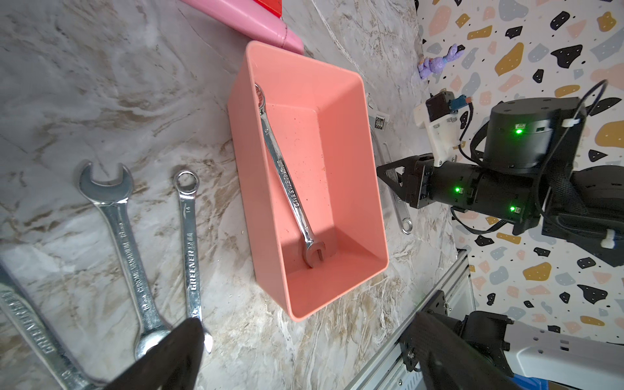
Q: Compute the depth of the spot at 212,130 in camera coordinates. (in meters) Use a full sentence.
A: Looking through the camera, the spot at 212,130 is about 0.240 meters away.
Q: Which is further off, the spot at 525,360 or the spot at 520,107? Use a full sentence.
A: For the spot at 525,360 versus the spot at 520,107, the deeper object is the spot at 525,360.
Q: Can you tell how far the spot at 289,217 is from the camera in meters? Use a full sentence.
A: By my estimate, the spot at 289,217 is 0.289 meters from the camera.
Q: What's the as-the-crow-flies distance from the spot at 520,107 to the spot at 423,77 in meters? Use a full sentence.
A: The estimated distance from the spot at 423,77 to the spot at 520,107 is 0.410 meters.
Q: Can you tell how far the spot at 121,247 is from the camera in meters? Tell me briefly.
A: The spot at 121,247 is at a depth of 0.185 meters.
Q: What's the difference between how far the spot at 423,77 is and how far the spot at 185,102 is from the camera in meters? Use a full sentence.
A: The extra depth of the spot at 423,77 over the spot at 185,102 is 0.341 meters.
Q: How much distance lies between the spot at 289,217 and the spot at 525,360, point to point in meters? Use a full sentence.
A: The straight-line distance between the spot at 289,217 and the spot at 525,360 is 0.426 meters.
